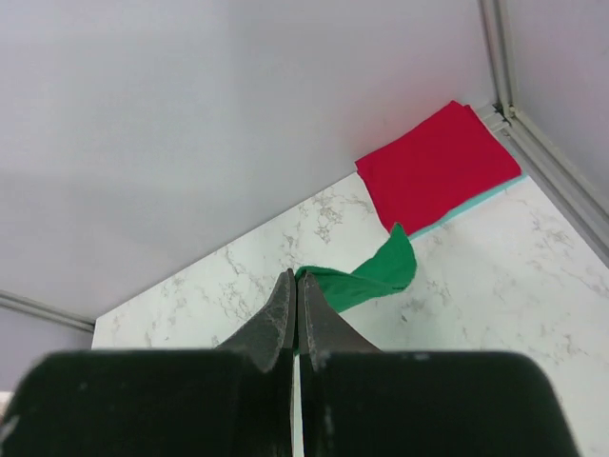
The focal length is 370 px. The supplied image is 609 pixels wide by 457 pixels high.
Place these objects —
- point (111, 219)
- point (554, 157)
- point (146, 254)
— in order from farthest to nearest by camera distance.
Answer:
1. point (146, 254)
2. point (111, 219)
3. point (554, 157)

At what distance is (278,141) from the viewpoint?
71.0 centimetres

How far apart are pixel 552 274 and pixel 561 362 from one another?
4.67 inches

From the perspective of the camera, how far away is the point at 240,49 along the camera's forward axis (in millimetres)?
566

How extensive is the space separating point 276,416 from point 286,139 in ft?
2.240

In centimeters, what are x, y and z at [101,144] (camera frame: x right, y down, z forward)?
(-35.2, -14.9, 64.5)

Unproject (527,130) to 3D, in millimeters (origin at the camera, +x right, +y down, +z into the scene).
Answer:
(414, -182, 679)

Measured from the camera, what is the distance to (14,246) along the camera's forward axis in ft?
2.598

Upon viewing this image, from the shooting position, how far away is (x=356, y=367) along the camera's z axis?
0.033 metres

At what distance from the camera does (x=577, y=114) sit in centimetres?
51.6

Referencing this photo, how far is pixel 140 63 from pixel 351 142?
39.9cm

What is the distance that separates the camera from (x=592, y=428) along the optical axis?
0.422 meters

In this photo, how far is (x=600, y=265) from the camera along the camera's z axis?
19.38 inches

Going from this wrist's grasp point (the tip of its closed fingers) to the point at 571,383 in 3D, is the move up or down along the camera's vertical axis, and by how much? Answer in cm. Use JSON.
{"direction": "down", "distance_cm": 16.8}

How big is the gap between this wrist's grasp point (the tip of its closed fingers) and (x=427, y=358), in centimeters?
11.6

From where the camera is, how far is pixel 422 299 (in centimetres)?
59.5

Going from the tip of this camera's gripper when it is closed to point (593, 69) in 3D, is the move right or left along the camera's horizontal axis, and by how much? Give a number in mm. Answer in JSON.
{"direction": "right", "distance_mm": 345}

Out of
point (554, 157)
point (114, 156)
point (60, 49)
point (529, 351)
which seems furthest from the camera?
point (114, 156)

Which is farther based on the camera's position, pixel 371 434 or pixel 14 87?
pixel 14 87

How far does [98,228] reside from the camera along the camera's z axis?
2.620ft

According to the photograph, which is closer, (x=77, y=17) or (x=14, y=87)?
(x=77, y=17)

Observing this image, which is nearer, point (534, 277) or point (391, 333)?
point (534, 277)

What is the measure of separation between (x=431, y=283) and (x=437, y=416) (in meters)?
0.608

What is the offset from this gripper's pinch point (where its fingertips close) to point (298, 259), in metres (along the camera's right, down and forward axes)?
(-0.008, 0.041, 0.622)

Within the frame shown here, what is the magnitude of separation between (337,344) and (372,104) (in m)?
0.667

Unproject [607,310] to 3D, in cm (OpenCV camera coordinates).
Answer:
(38.5, 10.3, 46.5)

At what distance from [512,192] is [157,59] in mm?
595
